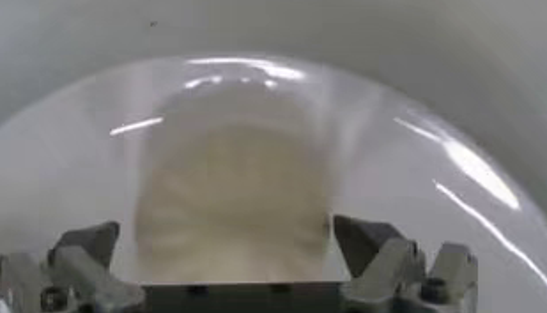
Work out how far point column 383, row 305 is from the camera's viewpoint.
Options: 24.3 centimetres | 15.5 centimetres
15.5 centimetres
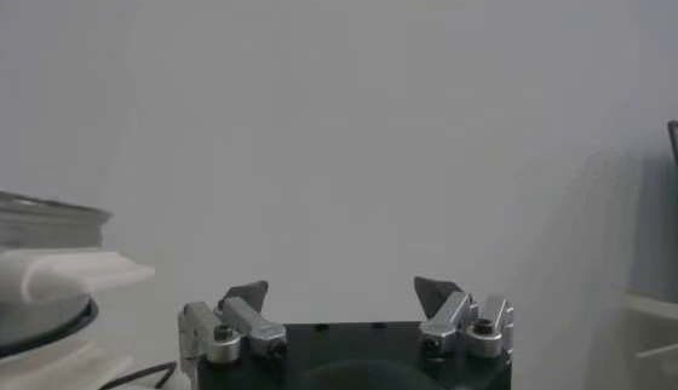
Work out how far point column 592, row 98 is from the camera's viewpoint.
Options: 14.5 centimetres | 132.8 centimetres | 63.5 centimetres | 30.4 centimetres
63.5 centimetres
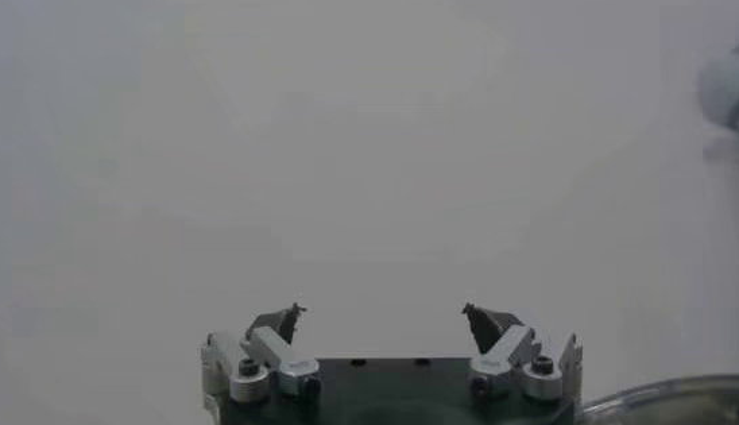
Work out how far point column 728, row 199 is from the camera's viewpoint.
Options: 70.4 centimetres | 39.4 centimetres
70.4 centimetres
